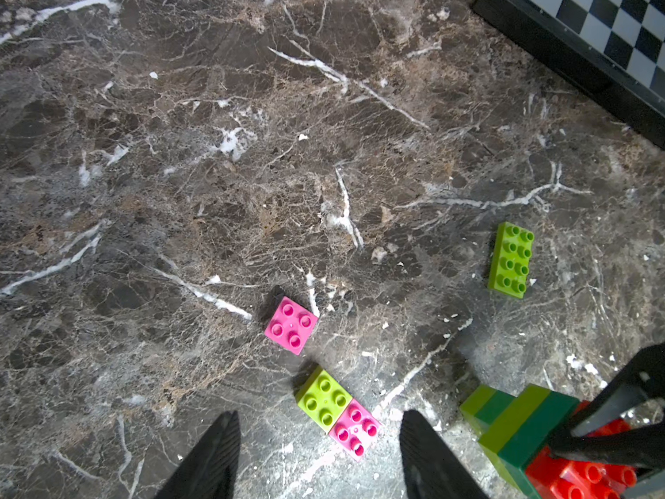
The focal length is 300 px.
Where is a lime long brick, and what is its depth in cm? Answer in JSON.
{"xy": [510, 259], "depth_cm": 27.9}
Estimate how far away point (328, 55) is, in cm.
28.8
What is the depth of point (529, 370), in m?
0.28
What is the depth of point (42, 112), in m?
0.24
